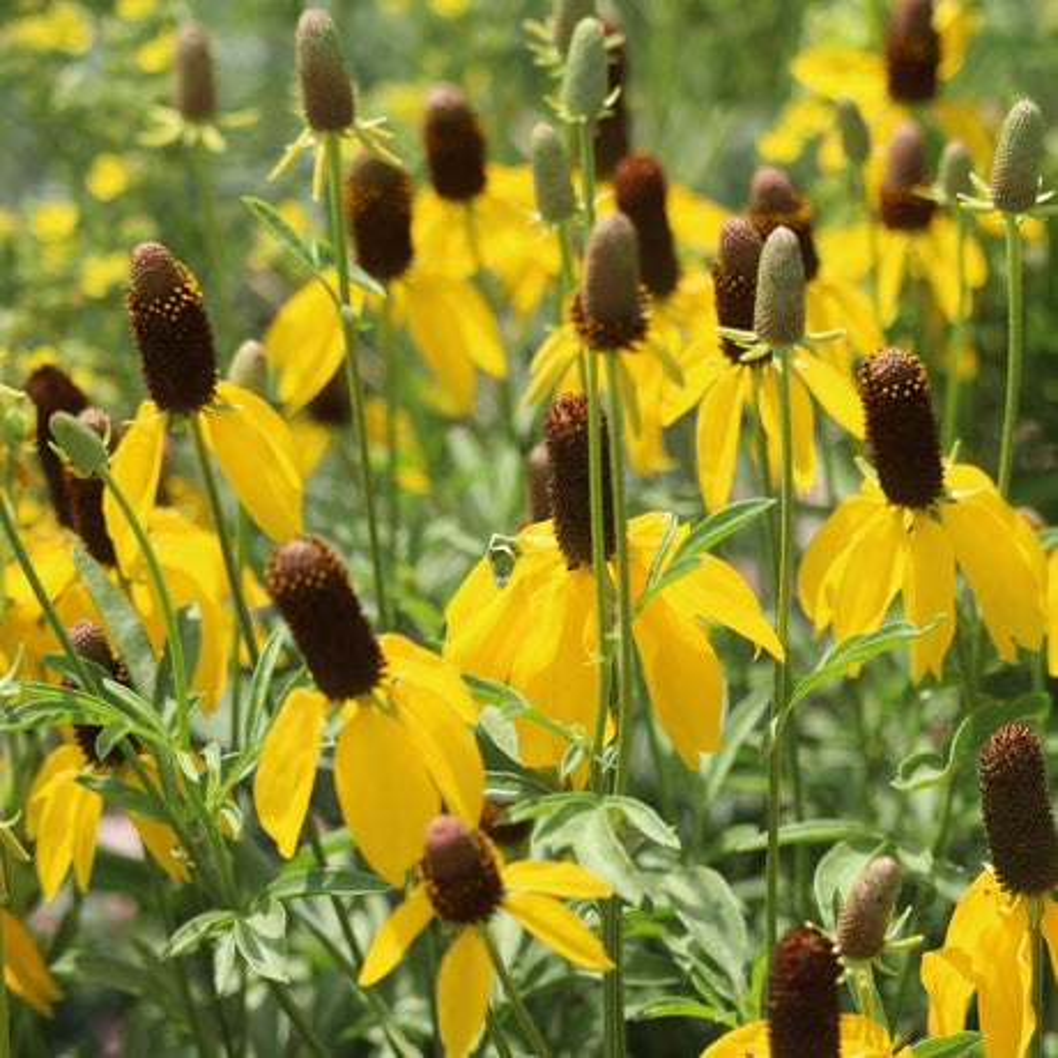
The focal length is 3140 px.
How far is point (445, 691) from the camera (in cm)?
50.6
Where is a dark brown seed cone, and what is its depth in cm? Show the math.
Pixel: (576, 479)
Edges: (566, 394), (585, 564)
Apparent span = sqrt((585 - 566)^2 + (564 - 394)^2) = 171 px
True span: about 3.0 cm
Distance from the camera = focal length * true span / apparent span = 3140 * 3.0 / 171 = 55.1 cm
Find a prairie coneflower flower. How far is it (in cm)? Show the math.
Pixel: (564, 615)
Edges: (514, 546), (721, 707)
Apparent span = sqrt((721 - 514)^2 + (707 - 546)^2) = 262 px
True span: about 4.5 cm
Distance from the camera = focal length * true span / apparent span = 3140 * 4.5 / 262 = 53.9 cm
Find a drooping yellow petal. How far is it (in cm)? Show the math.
Pixel: (382, 792)
Edges: (364, 707), (401, 884)
Apparent span = sqrt((401 - 364)^2 + (884 - 707)^2) = 181 px
True span: about 2.9 cm
Distance from the camera = focal length * true span / apparent span = 3140 * 2.9 / 181 = 50.3 cm
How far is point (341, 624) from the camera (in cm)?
50.4
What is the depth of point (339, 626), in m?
0.50
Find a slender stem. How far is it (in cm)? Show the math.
Pixel: (353, 369)
Edges: (330, 134), (385, 626)
Apparent span = sqrt((385 - 330)^2 + (626 - 134)^2) = 495 px
True span: about 8.9 cm
Distance from the camera = focal length * true span / apparent span = 3140 * 8.9 / 495 = 56.5 cm
